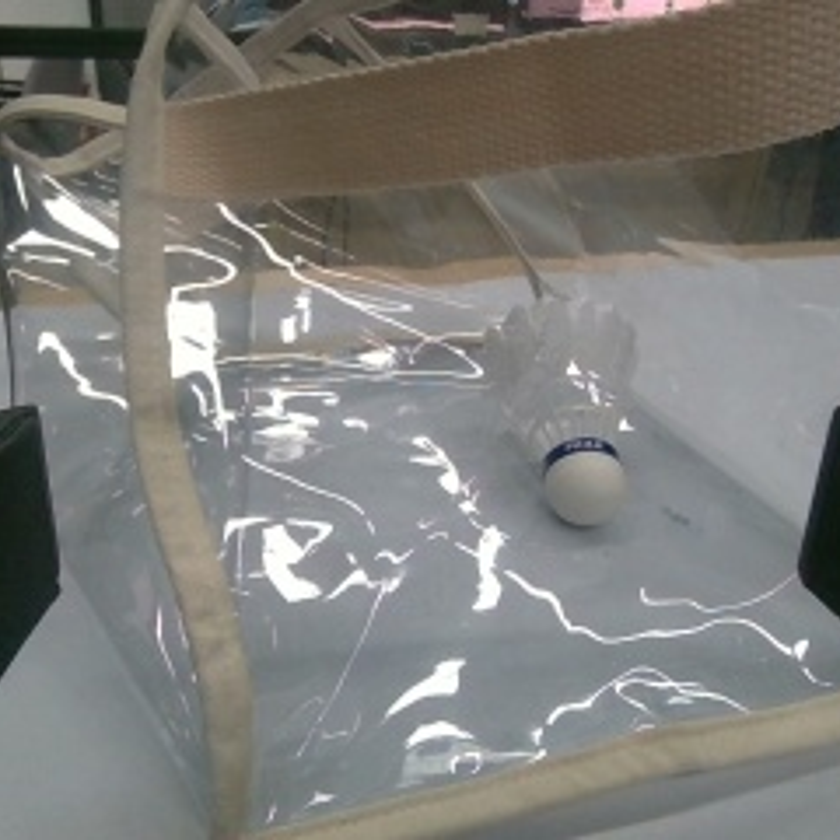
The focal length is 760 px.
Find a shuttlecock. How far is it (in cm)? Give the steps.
Pixel: (551, 411)
Opposite edges: (502, 413), (621, 413)
Size in the image = 621 − 502 = 119 px
Real size ≈ 4.9 cm
Distance = focal length × real size / size in the image = 760 × 4.9 / 119 = 31.3 cm
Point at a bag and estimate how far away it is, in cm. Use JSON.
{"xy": [432, 663], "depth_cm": 21.4}
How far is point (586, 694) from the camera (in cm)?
20.5
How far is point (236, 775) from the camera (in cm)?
15.2
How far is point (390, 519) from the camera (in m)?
0.27
